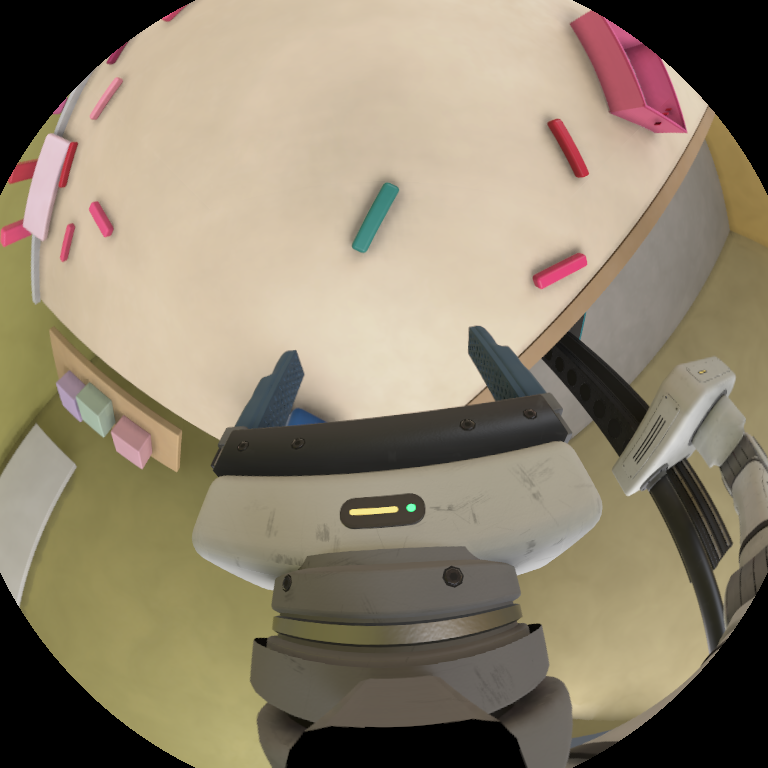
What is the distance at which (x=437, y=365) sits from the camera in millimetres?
424

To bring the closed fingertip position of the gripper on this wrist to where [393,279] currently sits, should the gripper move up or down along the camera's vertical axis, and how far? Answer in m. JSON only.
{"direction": "up", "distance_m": 0.124}

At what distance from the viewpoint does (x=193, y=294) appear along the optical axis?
0.327 m

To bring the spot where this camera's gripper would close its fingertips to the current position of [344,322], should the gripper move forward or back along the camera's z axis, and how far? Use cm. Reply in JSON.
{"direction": "forward", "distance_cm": 21.3}

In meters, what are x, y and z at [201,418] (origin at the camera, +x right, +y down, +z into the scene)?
(-0.418, 0.079, 0.486)

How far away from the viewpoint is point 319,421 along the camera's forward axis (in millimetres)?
467

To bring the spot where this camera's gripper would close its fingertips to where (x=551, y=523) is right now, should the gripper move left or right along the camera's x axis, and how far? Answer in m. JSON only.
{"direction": "right", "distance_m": 0.037}

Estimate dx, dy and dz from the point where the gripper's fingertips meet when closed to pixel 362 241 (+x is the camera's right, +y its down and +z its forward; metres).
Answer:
(-0.026, -0.156, 0.125)

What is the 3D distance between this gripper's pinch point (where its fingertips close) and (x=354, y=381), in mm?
281

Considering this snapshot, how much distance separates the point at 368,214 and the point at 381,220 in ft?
0.059

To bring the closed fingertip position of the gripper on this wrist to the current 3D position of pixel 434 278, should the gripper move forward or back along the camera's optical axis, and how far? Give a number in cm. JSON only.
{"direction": "forward", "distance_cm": 17.6}

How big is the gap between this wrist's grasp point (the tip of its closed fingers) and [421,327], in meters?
0.237

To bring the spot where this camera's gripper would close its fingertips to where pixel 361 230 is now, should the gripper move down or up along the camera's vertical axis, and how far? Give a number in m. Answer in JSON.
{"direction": "up", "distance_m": 0.168}

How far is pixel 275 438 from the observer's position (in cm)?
7.6

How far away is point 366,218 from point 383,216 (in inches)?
0.83

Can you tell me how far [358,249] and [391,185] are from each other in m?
0.094

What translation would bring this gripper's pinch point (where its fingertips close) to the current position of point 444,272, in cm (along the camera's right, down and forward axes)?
(8.6, -13.6, 17.1)

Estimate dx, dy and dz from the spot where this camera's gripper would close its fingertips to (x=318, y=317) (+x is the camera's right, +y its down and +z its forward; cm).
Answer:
(-9.7, -7.8, 20.6)

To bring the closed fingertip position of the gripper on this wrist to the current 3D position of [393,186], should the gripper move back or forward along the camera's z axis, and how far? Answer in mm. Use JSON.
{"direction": "forward", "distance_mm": 85}

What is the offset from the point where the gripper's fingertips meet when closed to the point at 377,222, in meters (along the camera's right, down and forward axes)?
(-0.007, -0.177, 0.112)
